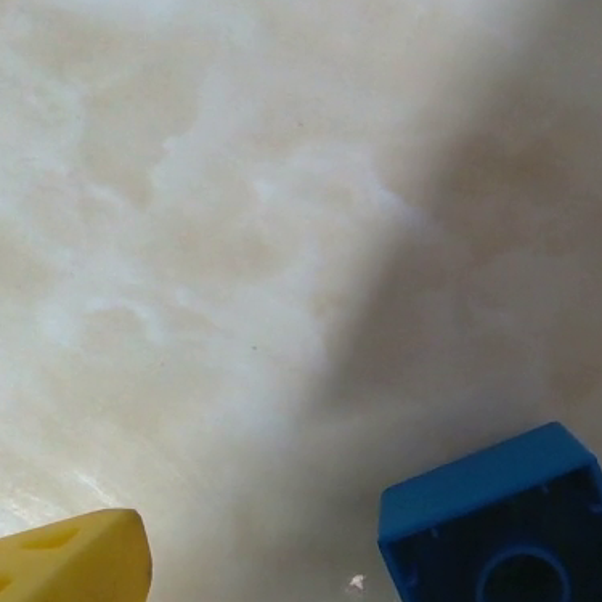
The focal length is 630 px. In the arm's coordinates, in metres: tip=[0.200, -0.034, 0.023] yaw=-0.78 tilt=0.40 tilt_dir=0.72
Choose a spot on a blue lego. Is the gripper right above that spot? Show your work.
Blue lego: pixel (506, 549)
Where the gripper would land: (399, 545)
Error right in the image ≈ 0.015 m
Error up in the image ≈ 0.003 m
Image right, in the arm's axes = (cos(yaw), sin(yaw)) = (cos(-0.78), sin(-0.78)) = (0.711, -0.703)
Image up, in the arm's axes = (-sin(yaw), cos(yaw)) = (0.703, 0.711)
Move = error right × image right + error up × image up = 0.015 × (0.711, -0.703) + 0.003 × (0.703, 0.711) = (0.013, -0.008) m
Target = tip + move = (0.200, -0.034) + (0.013, -0.008) = (0.213, -0.042) m
Length of the move = √(0.013² + (-0.008)²) = 0.015 m
Lined up (within 0.02 m)? 0.015 < 0.02, so yes
